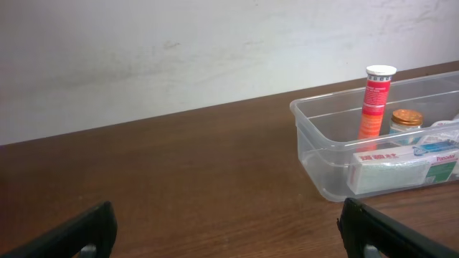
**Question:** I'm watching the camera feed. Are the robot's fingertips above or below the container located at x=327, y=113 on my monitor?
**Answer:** Below.

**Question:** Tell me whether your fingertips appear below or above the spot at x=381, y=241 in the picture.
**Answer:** Above.

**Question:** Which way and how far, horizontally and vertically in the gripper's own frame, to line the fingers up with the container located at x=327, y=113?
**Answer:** Right by 0.153m; down by 0.066m.

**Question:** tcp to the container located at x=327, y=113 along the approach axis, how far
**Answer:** 0.269m.

